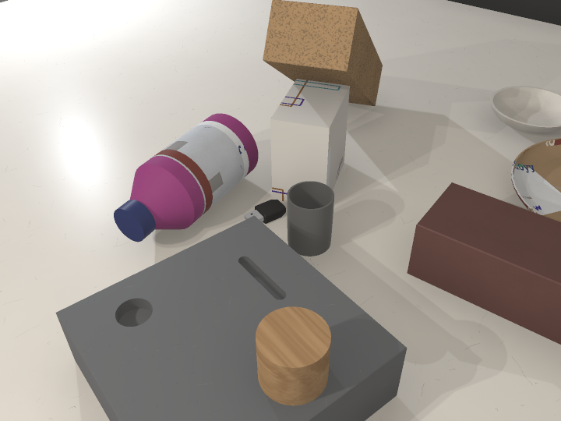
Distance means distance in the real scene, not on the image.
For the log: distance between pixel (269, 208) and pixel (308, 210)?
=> About 68 millimeters.
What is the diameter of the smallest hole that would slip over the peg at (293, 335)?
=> About 38 millimeters.
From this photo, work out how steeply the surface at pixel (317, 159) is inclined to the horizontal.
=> About 90 deg.
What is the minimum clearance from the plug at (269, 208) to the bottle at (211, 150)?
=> About 24 millimeters.
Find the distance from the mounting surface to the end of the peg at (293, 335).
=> About 32 millimeters.
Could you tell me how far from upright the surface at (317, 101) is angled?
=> About 90 deg.
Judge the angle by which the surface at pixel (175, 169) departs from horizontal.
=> About 23 deg.
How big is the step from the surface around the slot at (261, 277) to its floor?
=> About 6 millimeters.
